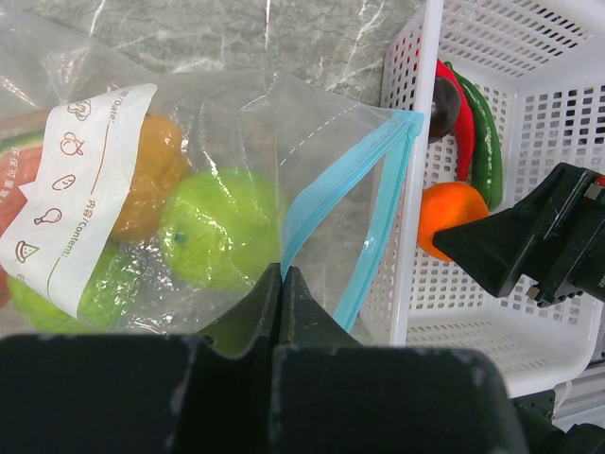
The depth of point [223, 227] is 241 millimetres.
The distance between the lens and point [105, 155] is 206 millimetres.
From the lens, point [527, 439] is about 425 millimetres away.
Measured from the camera, point [347, 110] is 345 millimetres away.
Relative to the camera, point [589, 35] sits at a depth of 340 millimetres.
Between point [579, 188] and point [573, 398], the lens is nearest to point [579, 188].
The vector from point [579, 188] to point [223, 227] has a length of 227 millimetres.
Going straight from point [105, 155] to point [573, 398] covers 704 millimetres.
